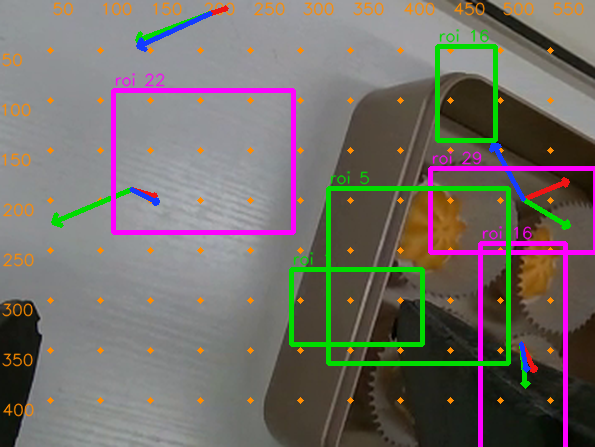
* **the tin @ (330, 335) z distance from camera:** 11.2 inches
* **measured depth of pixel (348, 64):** 12.7 inches
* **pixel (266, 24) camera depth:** 11.8 inches
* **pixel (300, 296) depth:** 12.2 inches
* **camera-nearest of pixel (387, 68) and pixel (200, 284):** Pixel (200, 284)
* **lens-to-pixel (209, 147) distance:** 11.4 inches
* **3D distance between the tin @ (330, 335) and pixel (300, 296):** 1.3 inches
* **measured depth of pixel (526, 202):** 15.0 inches
